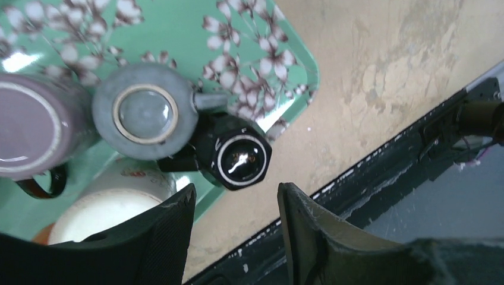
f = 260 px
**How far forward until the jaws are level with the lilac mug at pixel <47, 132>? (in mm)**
62 millimeters

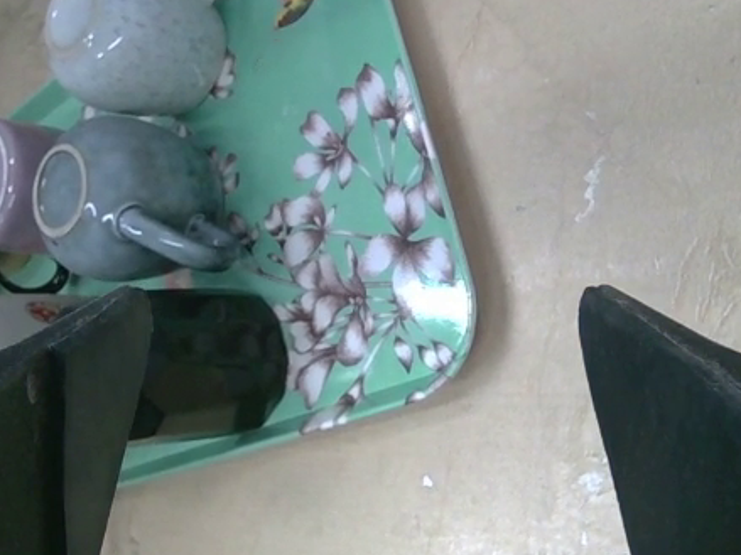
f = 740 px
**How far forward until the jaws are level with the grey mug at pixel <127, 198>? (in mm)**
174 millimeters

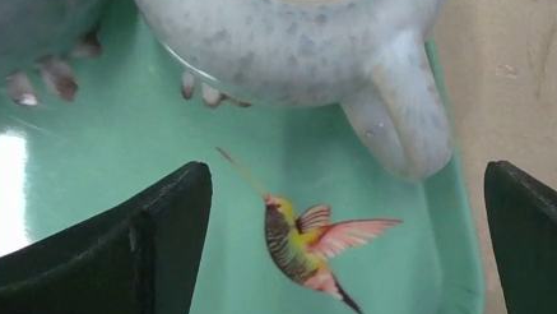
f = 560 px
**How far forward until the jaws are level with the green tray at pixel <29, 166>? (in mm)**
28 millimeters

